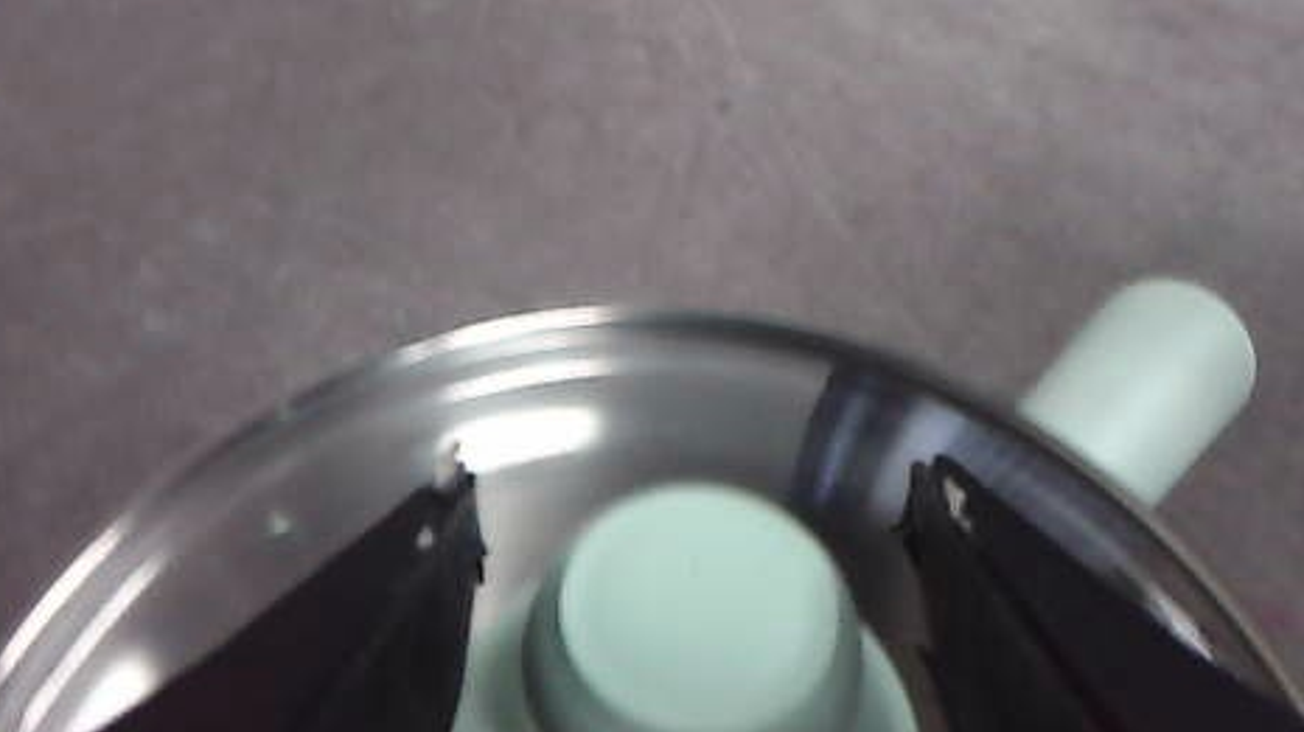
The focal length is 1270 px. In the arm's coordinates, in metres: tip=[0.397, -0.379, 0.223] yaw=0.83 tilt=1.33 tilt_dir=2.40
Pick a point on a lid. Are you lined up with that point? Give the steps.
Lid: at (570, 408)
Where the gripper would land if it went straight down: (710, 515)
Offset right in the picture ≈ -0.021 m
Offset up in the picture ≈ 0.057 m
Picture right, in the arm's axes = (cos(yaw), sin(yaw)) = (cos(0.83), sin(0.83)) = (0.675, 0.738)
Picture up, in the arm's axes = (-sin(yaw), cos(yaw)) = (-0.738, 0.675)
Move = offset right × picture right + offset up × picture up = -0.021 × (0.675, 0.738) + 0.057 × (-0.738, 0.675) = (-0.056, 0.023) m
Target = tip + move = (0.397, -0.379) + (-0.056, 0.023) = (0.341, -0.356) m
Distance to move = √((-0.056)² + 0.023²) = 0.061 m
Lined up (within 0.02 m)? 0.061 ≥ 0.02, so no
